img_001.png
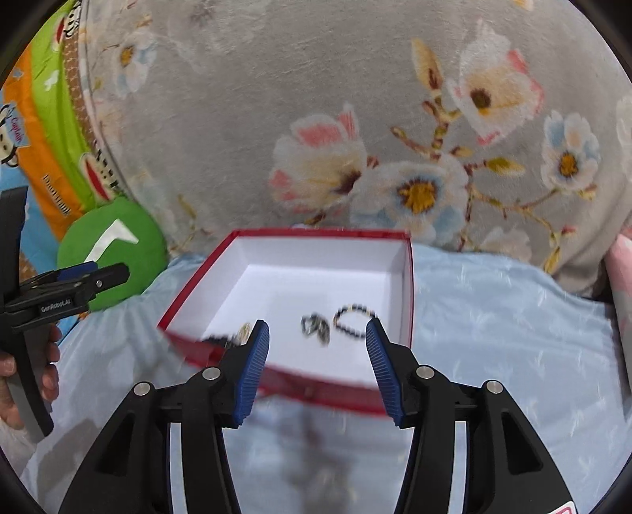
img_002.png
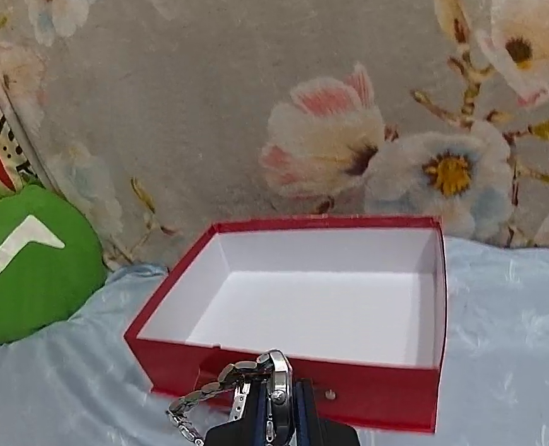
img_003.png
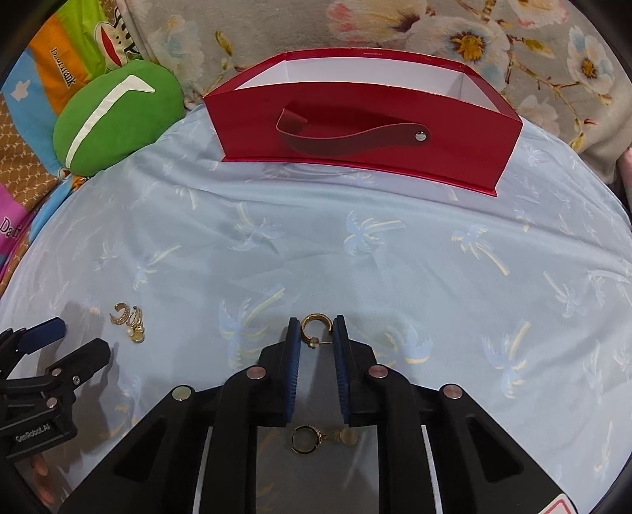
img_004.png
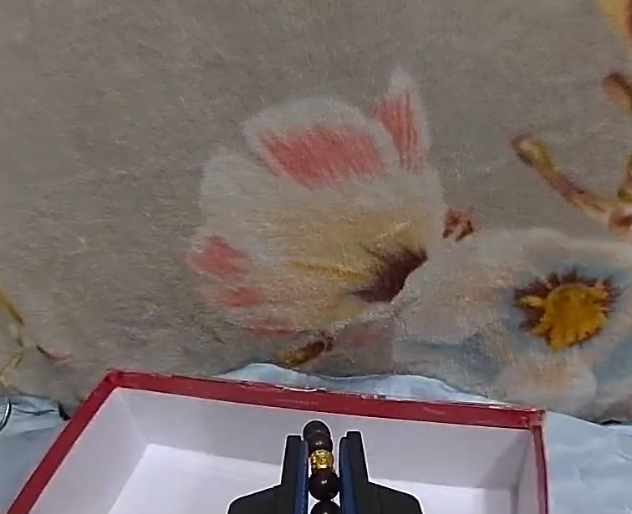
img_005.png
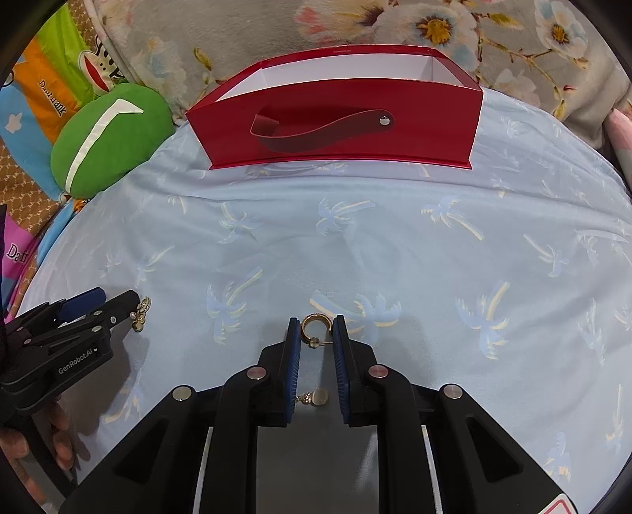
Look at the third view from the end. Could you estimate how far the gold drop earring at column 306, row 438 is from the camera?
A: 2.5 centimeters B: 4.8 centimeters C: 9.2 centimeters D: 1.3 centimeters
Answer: C
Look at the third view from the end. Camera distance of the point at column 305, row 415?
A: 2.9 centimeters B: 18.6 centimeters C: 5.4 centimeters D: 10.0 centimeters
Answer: D
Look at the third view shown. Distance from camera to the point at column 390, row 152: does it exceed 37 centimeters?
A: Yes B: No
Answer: B
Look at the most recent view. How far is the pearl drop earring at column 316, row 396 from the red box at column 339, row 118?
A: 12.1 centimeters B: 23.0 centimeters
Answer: B
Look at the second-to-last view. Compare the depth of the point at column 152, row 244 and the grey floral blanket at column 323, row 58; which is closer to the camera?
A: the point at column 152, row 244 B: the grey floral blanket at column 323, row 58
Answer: B
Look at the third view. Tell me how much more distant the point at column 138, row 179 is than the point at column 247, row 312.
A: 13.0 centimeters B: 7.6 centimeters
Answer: A
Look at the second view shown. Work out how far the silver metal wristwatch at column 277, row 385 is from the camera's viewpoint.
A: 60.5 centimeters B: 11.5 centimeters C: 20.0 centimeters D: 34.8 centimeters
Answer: B
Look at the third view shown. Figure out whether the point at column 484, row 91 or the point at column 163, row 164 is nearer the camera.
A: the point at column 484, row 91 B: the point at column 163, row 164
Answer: A
